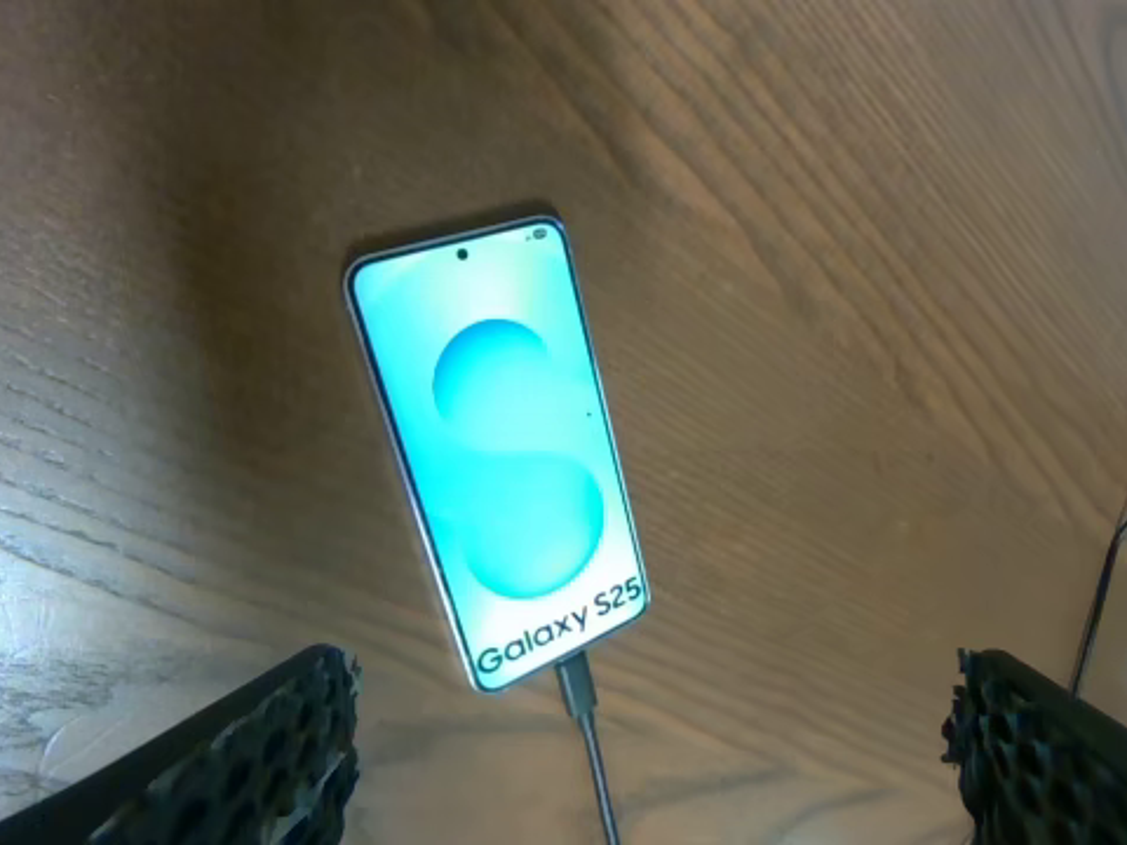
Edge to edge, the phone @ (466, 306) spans three inches.
